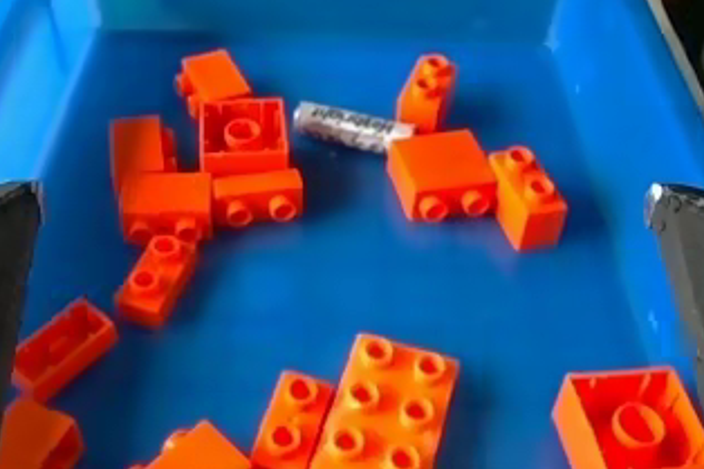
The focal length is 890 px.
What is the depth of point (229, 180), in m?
0.294
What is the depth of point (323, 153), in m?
0.325
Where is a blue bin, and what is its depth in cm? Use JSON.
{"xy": [25, 79], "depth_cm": 31.2}
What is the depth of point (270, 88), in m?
0.357
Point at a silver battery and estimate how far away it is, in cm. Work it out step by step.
Pixel: (335, 124)
Edge pixels: (295, 117), (396, 139)
Apparent span = sqrt((396 - 295)^2 + (139 - 117)^2) = 103 px
Physical span: about 3.7 cm
Depth = focal length * physical span / apparent span = 890 * 3.7 / 103 = 32.0 cm
